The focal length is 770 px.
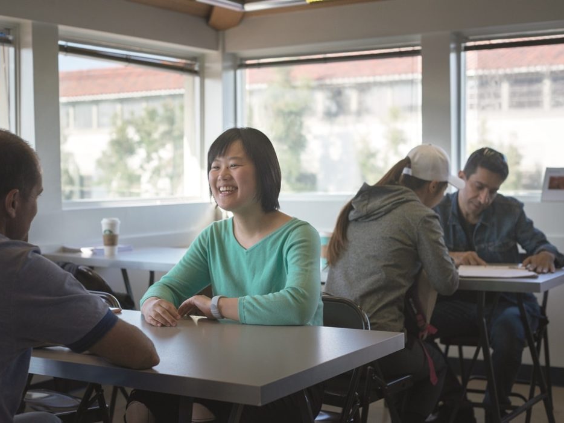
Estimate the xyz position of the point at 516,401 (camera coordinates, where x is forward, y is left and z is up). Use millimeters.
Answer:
(4347, -1323, -1074)

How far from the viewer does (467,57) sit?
5.02m

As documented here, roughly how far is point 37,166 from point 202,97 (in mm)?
4358

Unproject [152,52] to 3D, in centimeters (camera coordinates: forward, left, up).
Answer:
(535, 90, 111)

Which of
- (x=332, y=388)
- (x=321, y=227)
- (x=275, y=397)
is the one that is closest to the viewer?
(x=275, y=397)

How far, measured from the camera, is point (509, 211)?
3.99 metres

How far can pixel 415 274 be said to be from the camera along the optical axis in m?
3.02

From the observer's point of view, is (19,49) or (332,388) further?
(19,49)

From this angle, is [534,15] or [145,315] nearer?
[145,315]

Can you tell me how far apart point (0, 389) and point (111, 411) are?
6.12 ft

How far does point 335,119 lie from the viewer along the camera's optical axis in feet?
18.3

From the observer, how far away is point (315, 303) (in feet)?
6.92

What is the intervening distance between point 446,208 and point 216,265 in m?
1.99

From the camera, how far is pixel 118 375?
1.55 metres

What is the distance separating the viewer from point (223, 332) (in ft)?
6.35

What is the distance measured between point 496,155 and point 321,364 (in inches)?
105

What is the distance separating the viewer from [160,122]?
18.3ft

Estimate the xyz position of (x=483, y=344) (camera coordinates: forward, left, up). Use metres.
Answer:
(3.37, -0.88, -0.58)

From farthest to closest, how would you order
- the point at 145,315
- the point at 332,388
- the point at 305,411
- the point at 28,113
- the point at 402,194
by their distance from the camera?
the point at 28,113 → the point at 402,194 → the point at 332,388 → the point at 145,315 → the point at 305,411

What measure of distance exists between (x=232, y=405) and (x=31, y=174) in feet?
2.25

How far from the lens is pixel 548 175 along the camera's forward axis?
4567 mm

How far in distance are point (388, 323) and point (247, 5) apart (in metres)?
2.19

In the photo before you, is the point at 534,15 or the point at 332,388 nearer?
the point at 332,388
